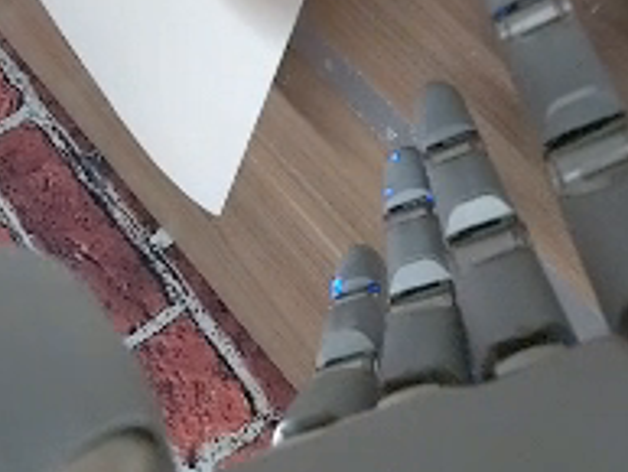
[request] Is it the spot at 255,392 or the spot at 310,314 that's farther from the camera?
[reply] spot at 255,392
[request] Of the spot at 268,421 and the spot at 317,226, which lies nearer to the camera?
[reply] spot at 317,226
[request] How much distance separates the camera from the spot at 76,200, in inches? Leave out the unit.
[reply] 21.2
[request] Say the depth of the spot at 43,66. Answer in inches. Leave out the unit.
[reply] 21.8
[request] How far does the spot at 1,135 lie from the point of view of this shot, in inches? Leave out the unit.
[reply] 21.8
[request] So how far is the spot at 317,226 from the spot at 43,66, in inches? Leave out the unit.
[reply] 11.9
